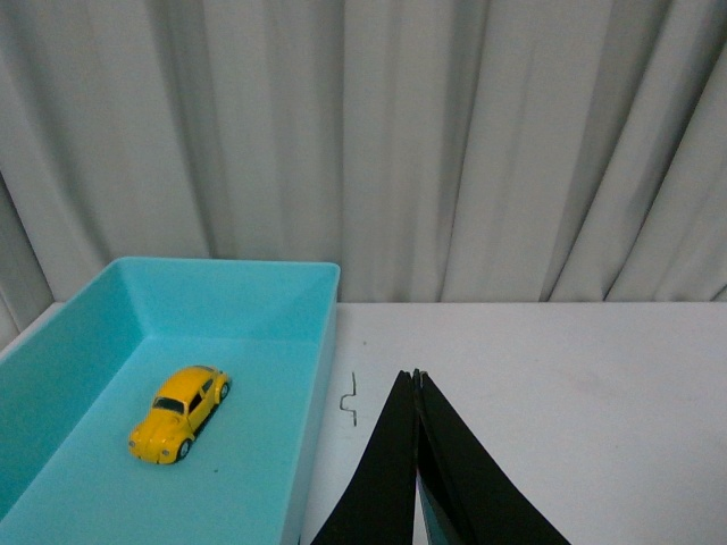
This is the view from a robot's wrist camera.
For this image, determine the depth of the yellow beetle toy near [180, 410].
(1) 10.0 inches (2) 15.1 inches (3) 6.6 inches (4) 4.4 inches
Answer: 2
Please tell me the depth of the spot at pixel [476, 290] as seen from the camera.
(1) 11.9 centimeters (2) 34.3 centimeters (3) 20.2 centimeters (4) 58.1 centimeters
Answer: 4
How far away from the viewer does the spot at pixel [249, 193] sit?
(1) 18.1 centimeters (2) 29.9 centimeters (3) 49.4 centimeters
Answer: 3
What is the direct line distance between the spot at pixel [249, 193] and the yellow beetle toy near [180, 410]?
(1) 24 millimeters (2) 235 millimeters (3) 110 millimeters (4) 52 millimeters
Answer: 2
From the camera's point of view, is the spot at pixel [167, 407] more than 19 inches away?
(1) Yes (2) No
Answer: 2
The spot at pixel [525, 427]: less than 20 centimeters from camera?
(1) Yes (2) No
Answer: 2
